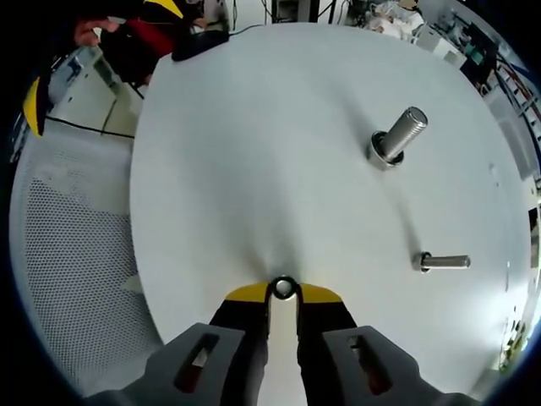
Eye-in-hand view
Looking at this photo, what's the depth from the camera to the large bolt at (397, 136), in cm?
10.3 cm.

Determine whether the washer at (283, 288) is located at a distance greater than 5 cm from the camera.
Yes.

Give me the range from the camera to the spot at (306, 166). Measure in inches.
5.6 in.

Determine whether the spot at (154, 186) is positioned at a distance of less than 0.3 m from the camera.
Yes.

